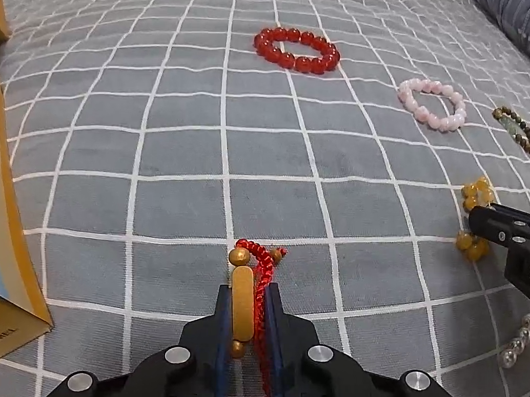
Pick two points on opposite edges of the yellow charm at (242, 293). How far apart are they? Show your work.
True size ≈ 2.8 cm
Opposite edges: (242, 266), (242, 341)
Apparent size = 341 − 266 = 75 px
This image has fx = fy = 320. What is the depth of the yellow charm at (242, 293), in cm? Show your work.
Depth = focal length × true size ÷ apparent size = 320 × 2.8 ÷ 75 = 11.9 cm
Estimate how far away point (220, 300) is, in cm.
10.3
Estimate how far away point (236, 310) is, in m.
0.107
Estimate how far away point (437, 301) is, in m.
0.142
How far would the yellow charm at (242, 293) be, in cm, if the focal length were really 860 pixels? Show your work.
Depth = focal length × true size ÷ apparent size = 860 × 2.8 ÷ 75 = 32.1 cm
